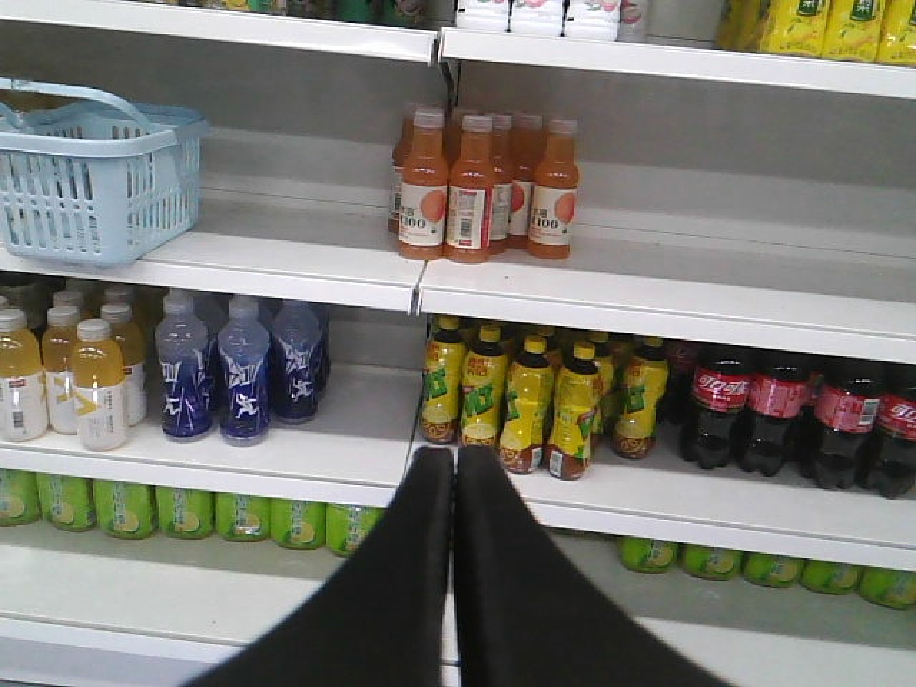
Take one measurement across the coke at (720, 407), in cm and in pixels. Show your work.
Actual size ~ 6.8 cm
Opposite edges: (693, 401), (739, 412)
Apparent size = sqrt((739 - 693)**2 + (412 - 401)**2) = 47 px
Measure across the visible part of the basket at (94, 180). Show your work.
Actual size ~ 19.9 cm
Opposite edges: (85, 263), (105, 93)
Apparent size = sqrt((105 - 85)**2 + (263 - 93)**2) = 171 px
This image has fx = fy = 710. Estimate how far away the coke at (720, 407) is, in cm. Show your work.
Depth = focal length * actual size / apparent size = 710 * 6.8 / 47 = 102.7 cm
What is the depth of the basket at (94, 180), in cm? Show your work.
Depth = focal length * actual size / apparent size = 710 * 19.9 / 171 = 82.6 cm
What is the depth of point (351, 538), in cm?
120.1
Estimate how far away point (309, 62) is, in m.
1.126
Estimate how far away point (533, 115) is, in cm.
105.2
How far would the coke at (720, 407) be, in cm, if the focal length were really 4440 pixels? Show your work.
Depth = focal length * actual size / apparent size = 4440 * 6.8 / 47 = 642.4 cm
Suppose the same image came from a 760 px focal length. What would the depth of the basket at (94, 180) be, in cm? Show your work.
Depth = focal length * actual size / apparent size = 760 * 19.9 / 171 = 88.4 cm
